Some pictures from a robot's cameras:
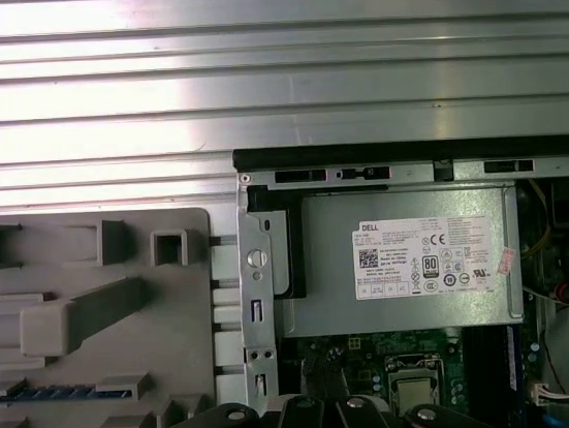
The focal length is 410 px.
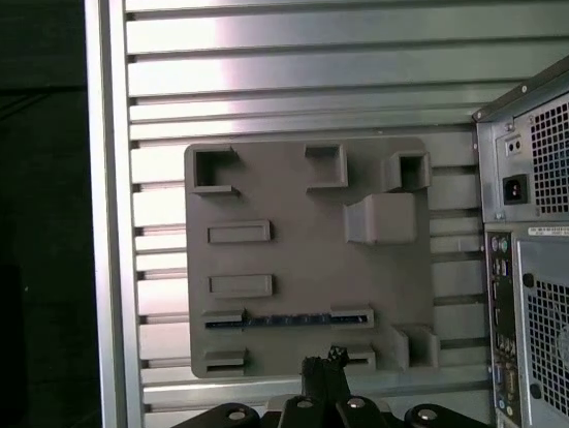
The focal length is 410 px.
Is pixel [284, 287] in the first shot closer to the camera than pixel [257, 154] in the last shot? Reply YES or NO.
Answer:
YES
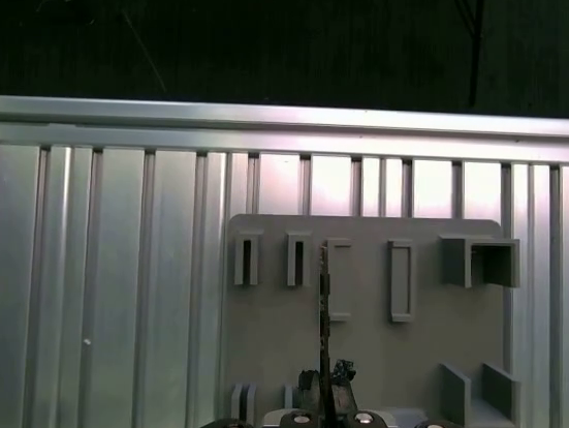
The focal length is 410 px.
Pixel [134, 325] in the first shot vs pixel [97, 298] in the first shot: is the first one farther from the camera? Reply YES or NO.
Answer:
YES
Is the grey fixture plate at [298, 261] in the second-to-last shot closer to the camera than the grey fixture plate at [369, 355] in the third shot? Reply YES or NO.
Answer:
NO
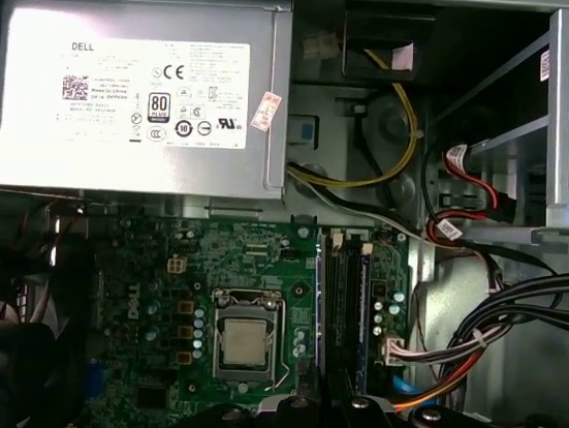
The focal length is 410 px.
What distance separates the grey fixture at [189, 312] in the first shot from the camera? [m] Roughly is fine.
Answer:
About 0.37 m
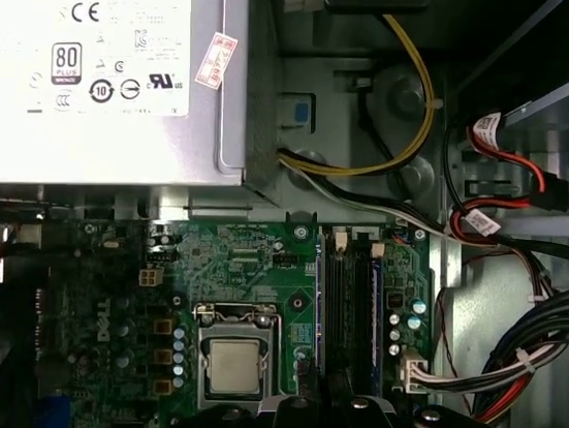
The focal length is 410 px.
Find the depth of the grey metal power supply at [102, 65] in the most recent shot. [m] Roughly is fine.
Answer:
About 0.12 m
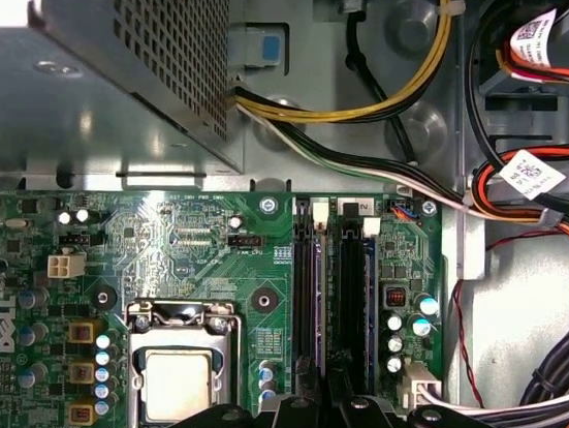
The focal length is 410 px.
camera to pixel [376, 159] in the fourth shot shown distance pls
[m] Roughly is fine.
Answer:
About 0.31 m
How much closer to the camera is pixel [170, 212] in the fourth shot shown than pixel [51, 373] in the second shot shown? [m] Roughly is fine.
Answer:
0.85 m
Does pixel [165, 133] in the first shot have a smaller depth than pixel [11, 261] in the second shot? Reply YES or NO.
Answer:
YES
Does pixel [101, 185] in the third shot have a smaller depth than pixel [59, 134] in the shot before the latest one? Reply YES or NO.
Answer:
NO
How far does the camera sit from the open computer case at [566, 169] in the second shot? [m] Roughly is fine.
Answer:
About 0.27 m
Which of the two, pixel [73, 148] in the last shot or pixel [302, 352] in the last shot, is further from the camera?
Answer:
Pixel [302, 352] in the last shot
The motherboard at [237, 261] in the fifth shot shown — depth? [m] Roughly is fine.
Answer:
About 0.25 m
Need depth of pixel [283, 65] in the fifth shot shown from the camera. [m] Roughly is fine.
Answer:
About 0.27 m
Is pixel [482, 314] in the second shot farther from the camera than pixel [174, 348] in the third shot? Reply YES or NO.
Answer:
YES
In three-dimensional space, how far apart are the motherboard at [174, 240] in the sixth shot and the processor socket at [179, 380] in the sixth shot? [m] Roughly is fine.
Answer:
About 0.06 m
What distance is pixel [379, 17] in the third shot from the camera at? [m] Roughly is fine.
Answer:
About 1.11 m
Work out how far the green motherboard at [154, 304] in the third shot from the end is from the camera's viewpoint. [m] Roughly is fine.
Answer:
About 0.30 m
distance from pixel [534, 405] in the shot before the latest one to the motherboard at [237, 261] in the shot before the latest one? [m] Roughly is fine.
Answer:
About 0.22 m
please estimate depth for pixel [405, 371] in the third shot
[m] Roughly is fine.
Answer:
About 0.30 m
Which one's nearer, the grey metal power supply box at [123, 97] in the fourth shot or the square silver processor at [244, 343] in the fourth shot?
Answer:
The grey metal power supply box
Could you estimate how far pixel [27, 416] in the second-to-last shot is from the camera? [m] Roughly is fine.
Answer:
About 0.20 m
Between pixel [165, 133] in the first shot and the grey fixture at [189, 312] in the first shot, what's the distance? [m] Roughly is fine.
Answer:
About 0.17 m
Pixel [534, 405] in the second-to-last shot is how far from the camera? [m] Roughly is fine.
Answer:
About 0.26 m
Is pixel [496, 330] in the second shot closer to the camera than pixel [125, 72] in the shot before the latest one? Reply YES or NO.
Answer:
NO
